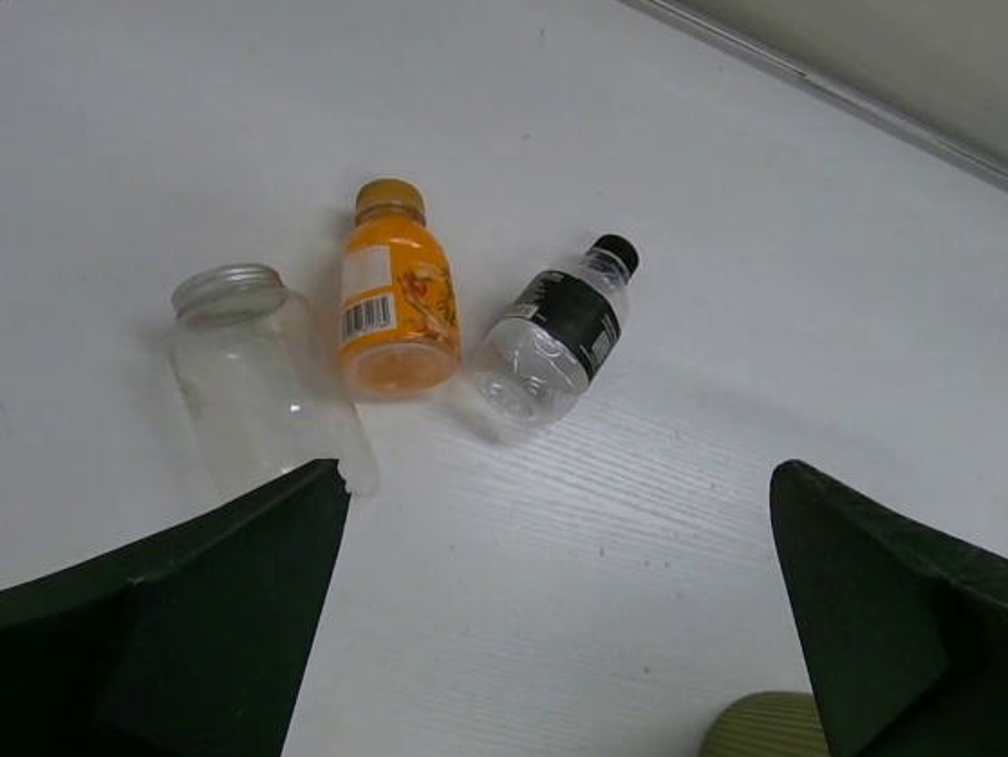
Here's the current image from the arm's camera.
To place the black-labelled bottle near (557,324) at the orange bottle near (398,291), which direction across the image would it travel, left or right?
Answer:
left
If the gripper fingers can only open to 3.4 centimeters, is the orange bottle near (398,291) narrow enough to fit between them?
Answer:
no
